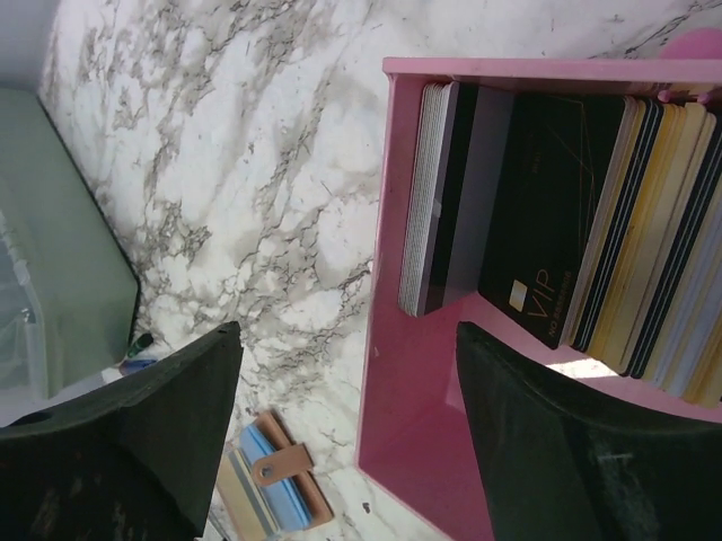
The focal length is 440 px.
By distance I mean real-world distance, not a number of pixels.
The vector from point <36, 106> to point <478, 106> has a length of 0.731 meters.
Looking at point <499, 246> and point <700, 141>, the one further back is point <499, 246>.
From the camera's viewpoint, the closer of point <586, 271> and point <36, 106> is point <586, 271>.
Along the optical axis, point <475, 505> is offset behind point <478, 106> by 0.031 meters.
